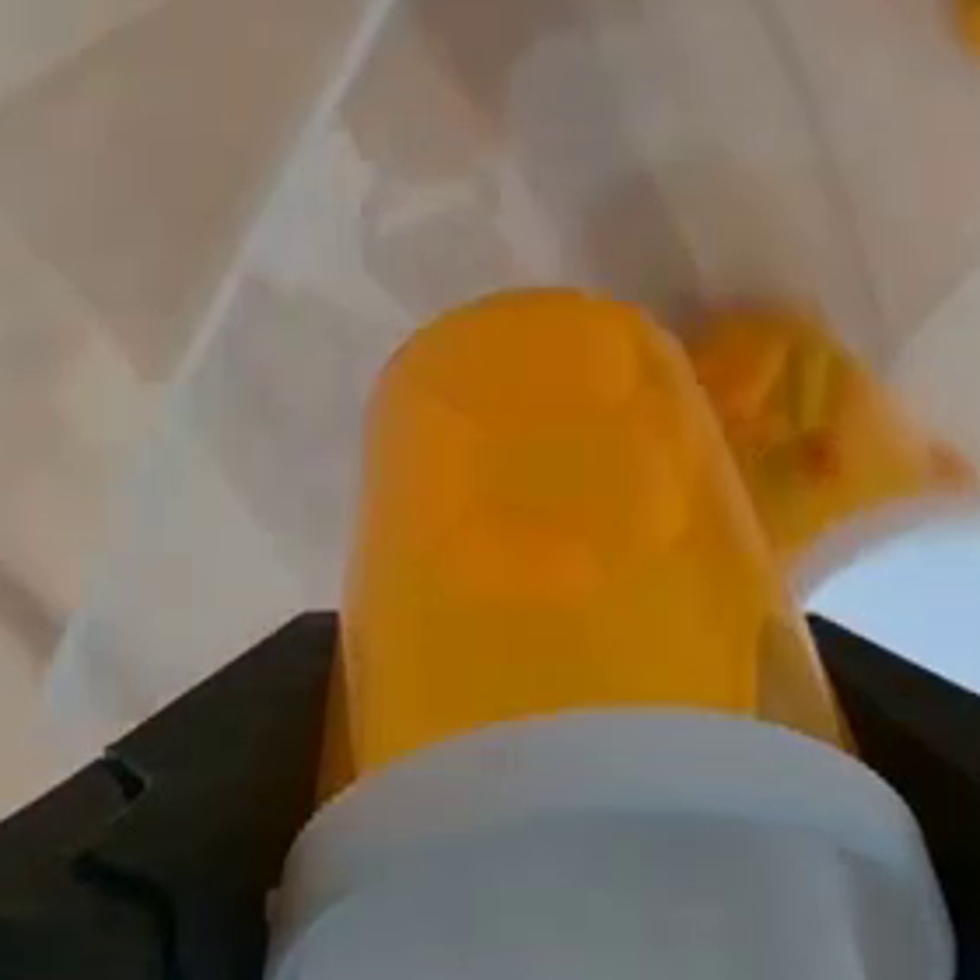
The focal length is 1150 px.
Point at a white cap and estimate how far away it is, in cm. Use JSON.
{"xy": [617, 894], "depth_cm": 7.2}
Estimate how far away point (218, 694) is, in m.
0.085
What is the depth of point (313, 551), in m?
0.232
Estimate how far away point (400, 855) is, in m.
0.068
